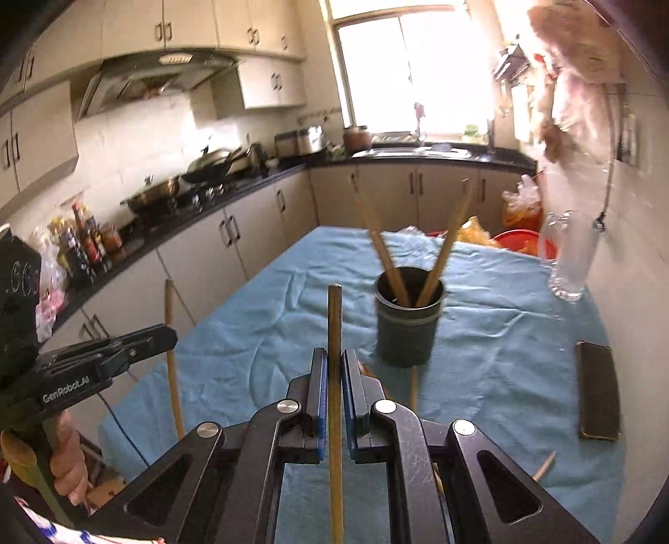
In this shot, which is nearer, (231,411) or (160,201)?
(231,411)

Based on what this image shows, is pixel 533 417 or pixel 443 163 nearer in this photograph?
pixel 533 417

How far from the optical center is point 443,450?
6.0cm

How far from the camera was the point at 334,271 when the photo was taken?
50.4cm

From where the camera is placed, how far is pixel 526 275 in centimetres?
39.7

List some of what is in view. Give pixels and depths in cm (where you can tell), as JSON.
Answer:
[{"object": "clear glass jar", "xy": [571, 260]}, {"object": "dark round holder", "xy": [407, 321], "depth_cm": 25.4}]

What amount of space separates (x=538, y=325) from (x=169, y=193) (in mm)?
1375

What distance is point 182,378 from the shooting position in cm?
32.3

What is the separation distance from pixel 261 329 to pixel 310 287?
125 mm

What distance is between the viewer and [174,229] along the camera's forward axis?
2.926ft

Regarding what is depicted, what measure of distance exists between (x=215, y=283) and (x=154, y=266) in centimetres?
34.2

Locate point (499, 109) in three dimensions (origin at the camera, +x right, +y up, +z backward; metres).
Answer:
(1.106, 1.171, -1.091)

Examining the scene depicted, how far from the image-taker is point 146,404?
28.4 cm

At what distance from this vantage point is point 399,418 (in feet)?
0.231

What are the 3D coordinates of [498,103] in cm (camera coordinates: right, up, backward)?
(110.0, 121.5, -106.7)

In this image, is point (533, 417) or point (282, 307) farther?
point (282, 307)

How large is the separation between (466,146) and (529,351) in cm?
174.7

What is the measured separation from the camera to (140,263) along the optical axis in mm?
778
